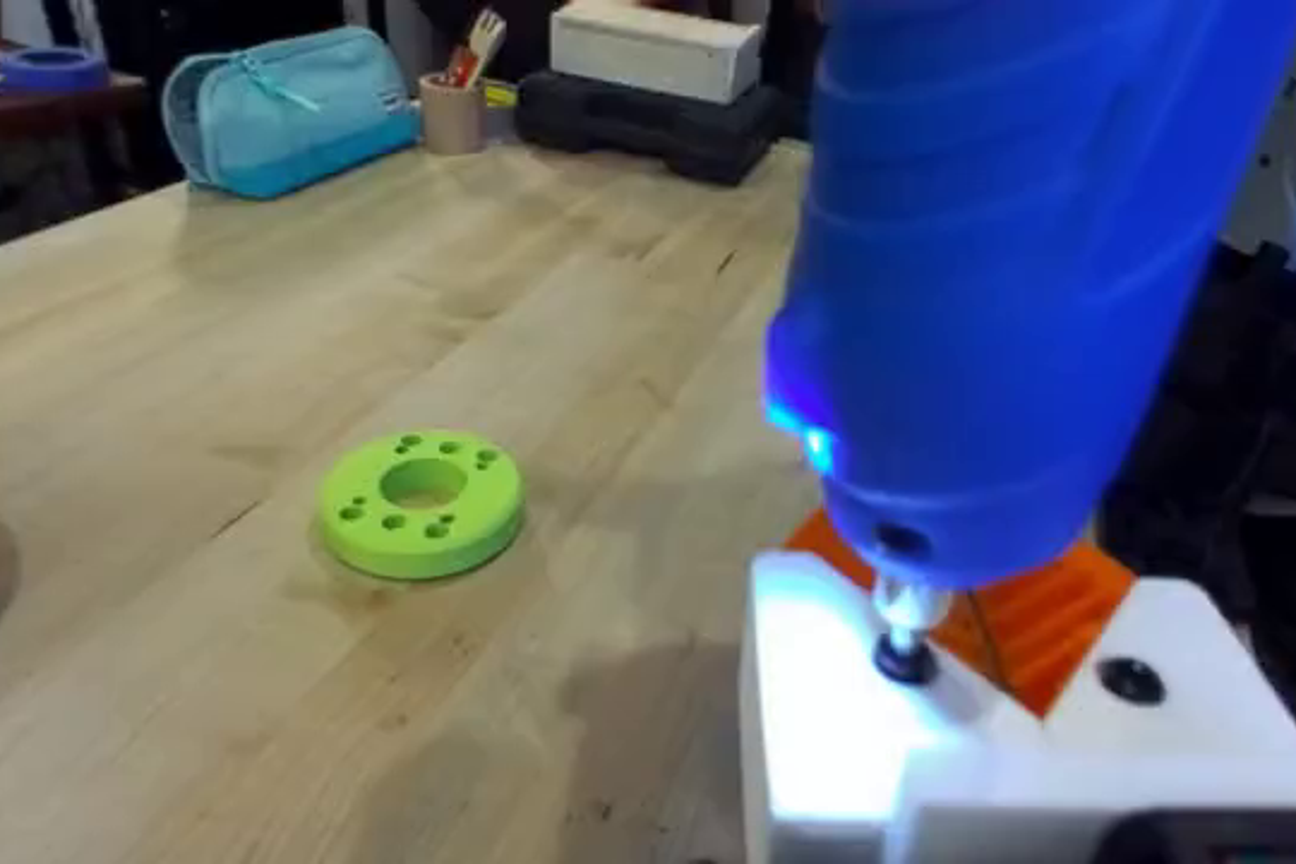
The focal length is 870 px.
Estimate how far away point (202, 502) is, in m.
0.403
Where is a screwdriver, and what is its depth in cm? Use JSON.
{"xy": [1006, 265], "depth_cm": 11.2}
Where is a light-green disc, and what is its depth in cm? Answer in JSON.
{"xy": [421, 505], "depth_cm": 41.1}
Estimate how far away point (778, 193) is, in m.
0.843
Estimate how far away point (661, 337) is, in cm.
58.4
